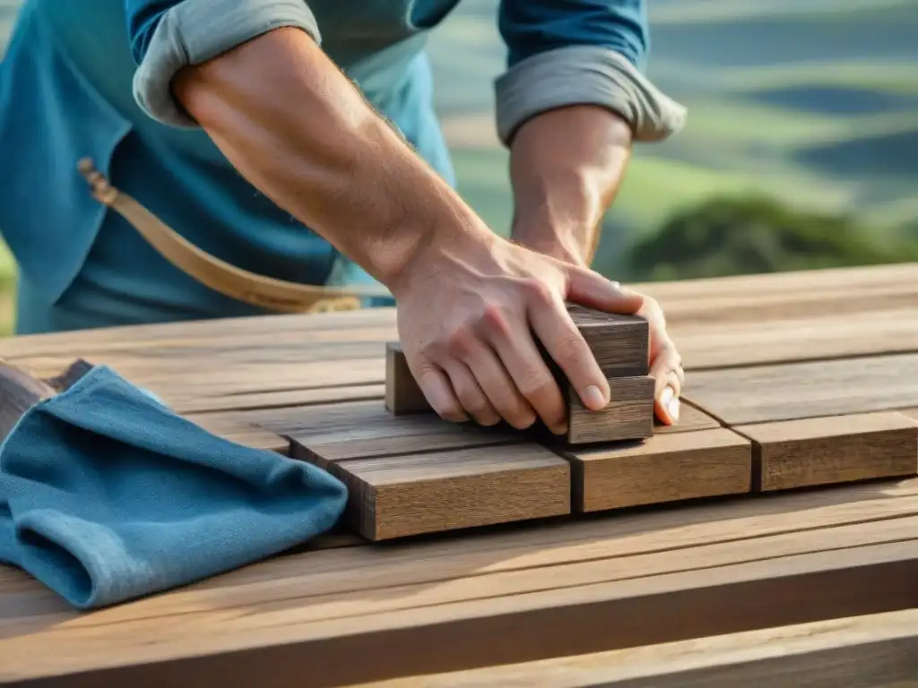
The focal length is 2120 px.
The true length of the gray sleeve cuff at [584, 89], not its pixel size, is 15 cm.
